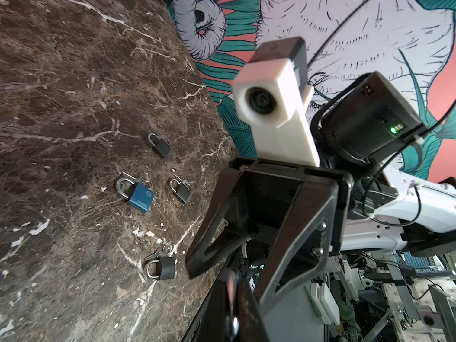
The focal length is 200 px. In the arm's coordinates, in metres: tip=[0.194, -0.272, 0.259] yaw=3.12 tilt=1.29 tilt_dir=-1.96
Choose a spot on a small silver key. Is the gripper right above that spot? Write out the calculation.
Small silver key: at (164, 249)
Going straight down, the gripper lands at: (44, 320)
Gap right in the picture ≈ 0.129 m
Gap up in the picture ≈ 0.101 m
Picture right, in the arm's axes = (cos(yaw), sin(yaw)) = (cos(3.12), sin(3.12)) = (-1.000, 0.022)
Picture up, in the arm's axes = (-sin(yaw), cos(yaw)) = (-0.022, -1.000)
Move = gap right × picture right + gap up × picture up = 0.129 × (-1.000, 0.022) + 0.101 × (-0.022, -1.000) = (-0.131, -0.098) m
New position = tip + move = (0.194, -0.272) + (-0.131, -0.098) = (0.063, -0.370) m
Length of the move = √((-0.131)² + (-0.098)²) = 0.164 m
Lined up (within 0.02 m)? 0.164 ≥ 0.02, so no
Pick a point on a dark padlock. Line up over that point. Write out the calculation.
Dark padlock: at (162, 147)
Going straight down, the gripper lands at: (44, 320)
Gap right in the picture ≈ 0.072 m
Gap up in the picture ≈ 0.280 m
Picture right, in the arm's axes = (cos(yaw), sin(yaw)) = (cos(3.12), sin(3.12)) = (-1.000, 0.022)
Picture up, in the arm's axes = (-sin(yaw), cos(yaw)) = (-0.022, -1.000)
Move = gap right × picture right + gap up × picture up = 0.072 × (-1.000, 0.022) + 0.280 × (-0.022, -1.000) = (-0.078, -0.278) m
New position = tip + move = (0.194, -0.272) + (-0.078, -0.278) = (0.116, -0.550) m
Length of the move = √((-0.078)² + (-0.278)²) = 0.289 m
Lined up already (within 0.02 m)? 0.289 ≥ 0.02, so no
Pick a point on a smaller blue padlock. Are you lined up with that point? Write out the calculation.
Smaller blue padlock: at (140, 200)
Going straight down, the gripper lands at: (44, 320)
Gap right in the picture ≈ 0.057 m
Gap up in the picture ≈ 0.155 m
Picture right, in the arm's axes = (cos(yaw), sin(yaw)) = (cos(3.12), sin(3.12)) = (-1.000, 0.022)
Picture up, in the arm's axes = (-sin(yaw), cos(yaw)) = (-0.022, -1.000)
Move = gap right × picture right + gap up × picture up = 0.057 × (-1.000, 0.022) + 0.155 × (-0.022, -1.000) = (-0.060, -0.154) m
New position = tip + move = (0.194, -0.272) + (-0.060, -0.154) = (0.134, -0.426) m
Length of the move = √((-0.060)² + (-0.154)²) = 0.165 m
Lined up (within 0.02 m)? 0.165 ≥ 0.02, so no
